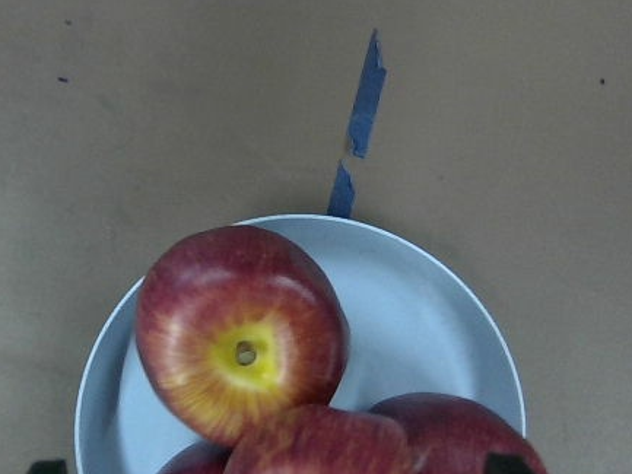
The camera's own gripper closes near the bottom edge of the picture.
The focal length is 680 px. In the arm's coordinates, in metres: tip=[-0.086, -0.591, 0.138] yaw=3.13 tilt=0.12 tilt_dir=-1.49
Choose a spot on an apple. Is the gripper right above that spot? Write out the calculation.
Apple: at (240, 320)
Spot straight below the gripper: (267, 444)
Error right in the image ≈ -0.006 m
Error up in the image ≈ 0.029 m
Image right, in the arm's axes = (cos(yaw), sin(yaw)) = (cos(3.13), sin(3.13)) = (-1.000, 0.012)
Image up, in the arm's axes = (-sin(yaw), cos(yaw)) = (-0.012, -1.000)
Move = error right × image right + error up × image up = -0.006 × (-1.000, 0.012) + 0.029 × (-0.012, -1.000) = (0.006, -0.029) m
Target = tip + move = (-0.086, -0.591) + (0.006, -0.029) = (-0.080, -0.620) m
Length of the move = √(0.006² + (-0.029)²) = 0.030 m
Lined up (within 0.02 m)? 0.030 ≥ 0.02, so no
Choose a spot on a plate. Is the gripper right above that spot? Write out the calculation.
Plate: at (425, 337)
Spot straight below the gripper: (267, 444)
Error right in the image ≈ 0.073 m
Error up in the image ≈ 0.011 m
Image right, in the arm's axes = (cos(yaw), sin(yaw)) = (cos(3.13), sin(3.13)) = (-1.000, 0.012)
Image up, in the arm's axes = (-sin(yaw), cos(yaw)) = (-0.012, -1.000)
Move = error right × image right + error up × image up = 0.073 × (-1.000, 0.012) + 0.011 × (-0.012, -1.000) = (-0.073, -0.010) m
Target = tip + move = (-0.086, -0.591) + (-0.073, -0.010) = (-0.159, -0.601) m
Length of the move = √((-0.073)² + (-0.010)²) = 0.074 m
Lined up (within 0.02 m)? 0.074 ≥ 0.02, so no
